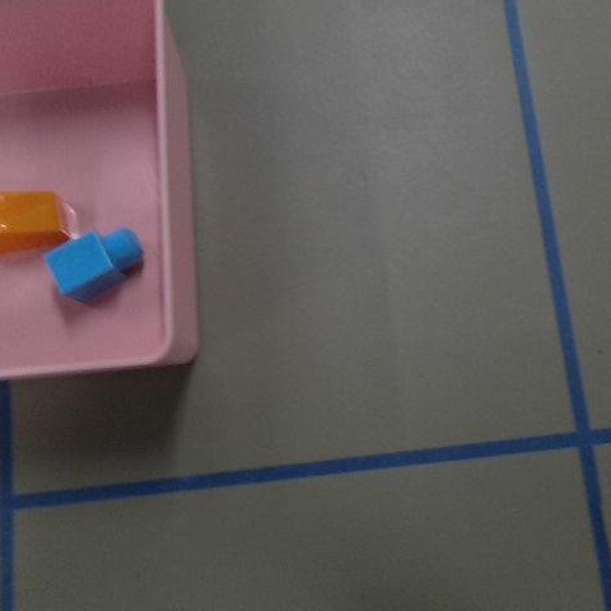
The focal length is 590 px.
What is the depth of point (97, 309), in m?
0.417
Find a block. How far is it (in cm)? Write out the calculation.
Position in the image: (87, 266)
Endpoints: (56, 282), (138, 241)
Size in pixels = √((138 − 56)² + (282 − 241)²) = 92 px
Physical size ≈ 6.0 cm
Distance from the camera = focal length × physical size ÷ size in pixels = 590 × 6.0 ÷ 92 = 38.5 cm
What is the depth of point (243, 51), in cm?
45.7
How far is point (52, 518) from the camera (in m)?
0.394
